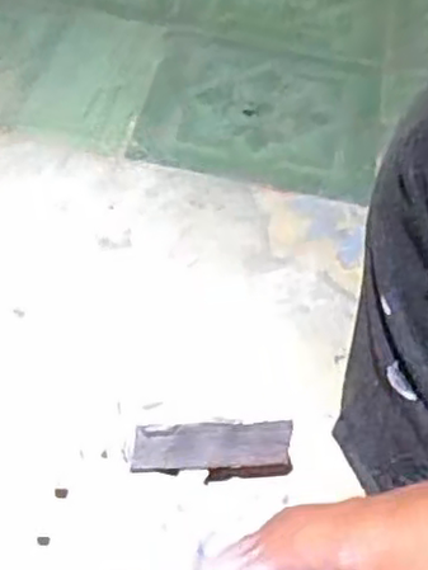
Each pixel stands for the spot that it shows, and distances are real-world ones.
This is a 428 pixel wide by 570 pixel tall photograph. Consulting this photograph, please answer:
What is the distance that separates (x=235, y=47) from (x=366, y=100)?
247 millimetres

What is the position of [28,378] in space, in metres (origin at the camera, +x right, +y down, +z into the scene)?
(-0.228, 0.116, 1.022)

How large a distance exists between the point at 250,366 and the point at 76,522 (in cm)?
66.7

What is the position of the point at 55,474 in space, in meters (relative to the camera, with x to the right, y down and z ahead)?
(-0.089, 0.106, 0.462)

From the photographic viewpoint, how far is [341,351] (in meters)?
1.12

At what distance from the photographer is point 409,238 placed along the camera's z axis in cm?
47.0

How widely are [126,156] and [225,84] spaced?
261 mm

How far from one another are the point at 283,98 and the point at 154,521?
3.737ft

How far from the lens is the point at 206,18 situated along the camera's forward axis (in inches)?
62.98

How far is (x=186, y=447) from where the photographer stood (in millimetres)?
458

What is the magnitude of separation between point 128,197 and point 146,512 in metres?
0.84

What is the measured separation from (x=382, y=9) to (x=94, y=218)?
2.690 ft

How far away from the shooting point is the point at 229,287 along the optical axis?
3.855 feet

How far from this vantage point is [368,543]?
353 millimetres

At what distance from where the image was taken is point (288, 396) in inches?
42.98

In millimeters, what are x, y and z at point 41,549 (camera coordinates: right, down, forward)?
(-91, 140, 434)

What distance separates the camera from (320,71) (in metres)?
1.55

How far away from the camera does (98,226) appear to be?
3.946ft
